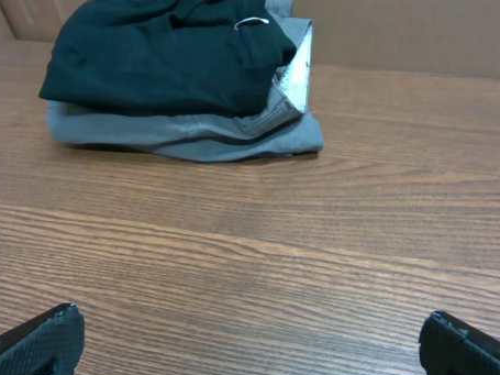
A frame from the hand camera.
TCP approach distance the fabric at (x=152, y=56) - 28 cm
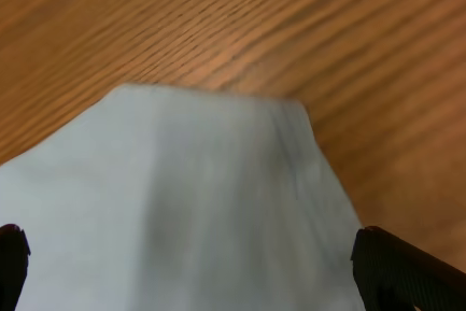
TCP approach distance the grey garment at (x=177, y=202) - 8 cm
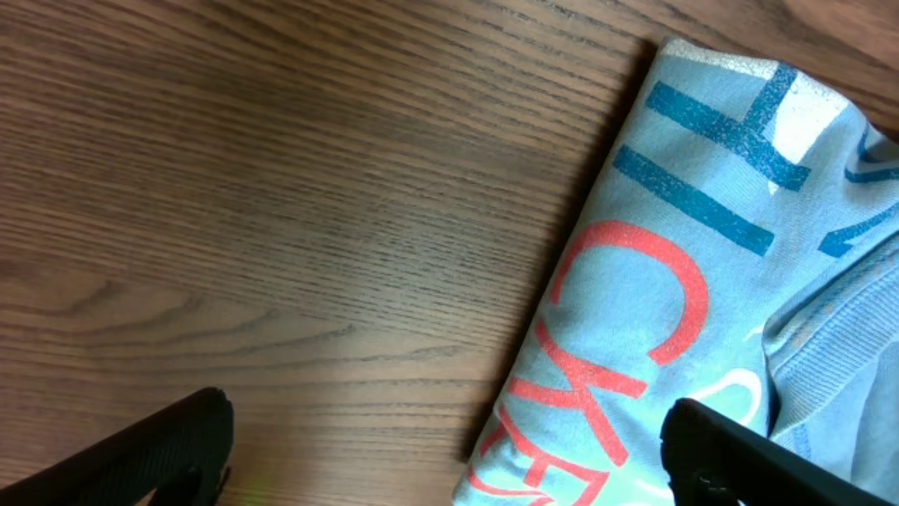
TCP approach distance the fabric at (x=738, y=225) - 6 cm
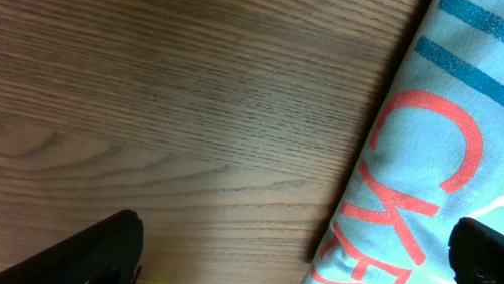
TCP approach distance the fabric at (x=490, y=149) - 6 cm
